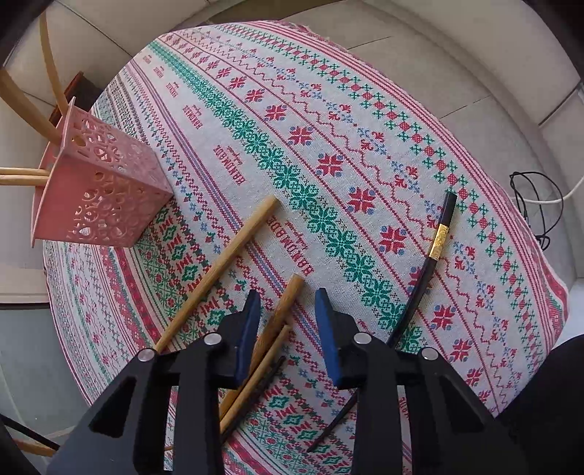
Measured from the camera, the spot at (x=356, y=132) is 127 mm away.
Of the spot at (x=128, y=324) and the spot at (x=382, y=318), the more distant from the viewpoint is the spot at (x=128, y=324).
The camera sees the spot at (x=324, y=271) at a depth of 126 mm.
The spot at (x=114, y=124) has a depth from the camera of 204 mm.
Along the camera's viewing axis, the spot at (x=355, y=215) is 123 mm out.
